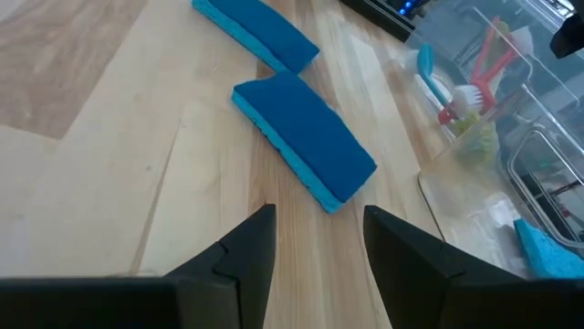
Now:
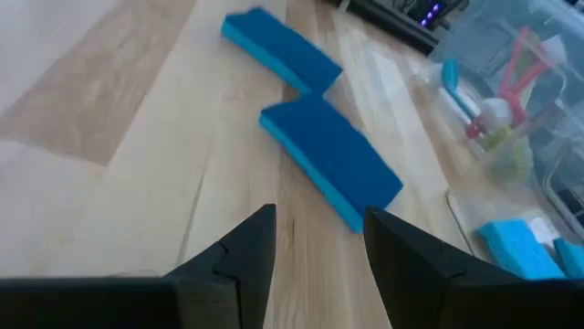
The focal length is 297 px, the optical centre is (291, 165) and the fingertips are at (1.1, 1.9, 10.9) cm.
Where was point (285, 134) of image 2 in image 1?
[259, 113]
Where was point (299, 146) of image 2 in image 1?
[275, 126]
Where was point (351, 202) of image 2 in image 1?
[326, 183]
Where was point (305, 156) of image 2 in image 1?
[280, 137]
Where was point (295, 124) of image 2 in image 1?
[270, 103]
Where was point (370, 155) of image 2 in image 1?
[347, 138]
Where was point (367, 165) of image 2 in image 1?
[341, 146]
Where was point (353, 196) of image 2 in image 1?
[328, 177]
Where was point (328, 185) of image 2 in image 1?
[302, 166]
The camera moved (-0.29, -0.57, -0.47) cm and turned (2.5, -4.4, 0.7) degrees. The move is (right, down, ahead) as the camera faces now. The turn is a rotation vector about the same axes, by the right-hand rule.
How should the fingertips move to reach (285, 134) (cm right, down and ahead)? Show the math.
Match in image 1: (259, 113)
Lens distortion: small
Without the rotation = (259, 113) rotated by (-2.5, 4.4, -0.7) degrees = (282, 127)
Parallax in y = 127 - 134 = -7 px, too small to triangulate
Depth ~ 20.4 cm
Right of the camera = (x - centre x) * depth / focal length = (285 - 291) * 20.4 / 297 = -0.4 cm
Down from the camera = (y - centre y) * depth / focal length = (134 - 165) * 20.4 / 297 = -2.1 cm
From the fingertips = (right, down, depth) - fingertips = (-0.4, -2.1, 20.4) - (1.1, 1.9, 10.9) = (-1.5, -4.0, 9.5) cm
Would closing now pinch that exact spot? no
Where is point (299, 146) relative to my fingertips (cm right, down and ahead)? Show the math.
Match in image 1: (275, 126)
Lens distortion: small
Without the rotation = (275, 126) rotated by (-2.5, 4.4, -0.7) degrees = (297, 139)
Parallax in y = 139 - 146 = -7 px, too small to triangulate
Depth ~ 20.2 cm
Right of the camera = (x - centre x) * depth / focal length = (299 - 291) * 20.2 / 297 = 0.5 cm
Down from the camera = (y - centre y) * depth / focal length = (146 - 165) * 20.2 / 297 = -1.3 cm
From the fingertips = (right, down, depth) - fingertips = (0.5, -1.3, 20.2) - (1.1, 1.9, 10.9) = (-0.6, -3.2, 9.3) cm
Would closing now pinch that exact spot? no
